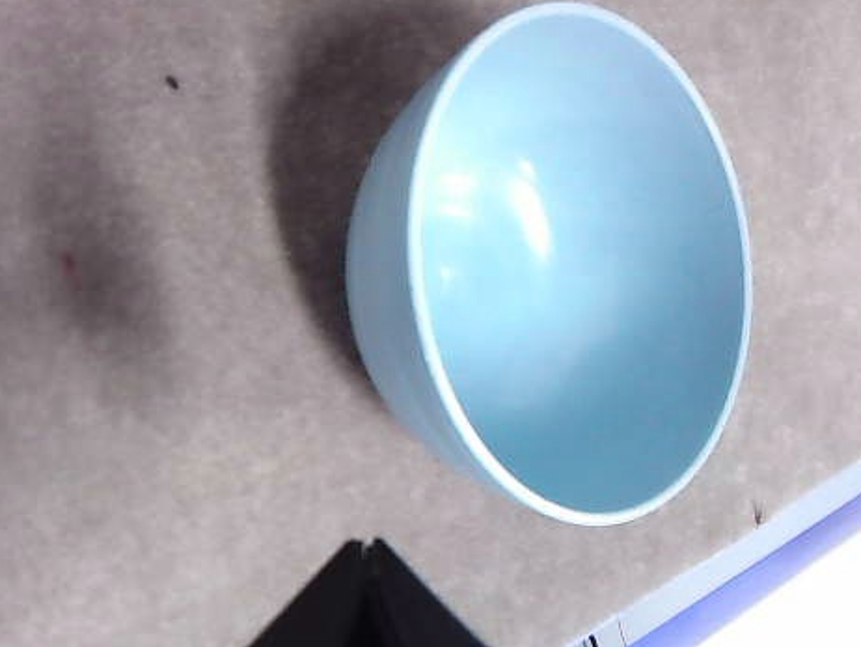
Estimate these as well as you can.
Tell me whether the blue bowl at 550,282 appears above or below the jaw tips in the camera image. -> above
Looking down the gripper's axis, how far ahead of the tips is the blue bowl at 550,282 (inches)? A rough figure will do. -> 6 in
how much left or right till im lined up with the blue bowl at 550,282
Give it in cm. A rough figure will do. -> right: 6 cm
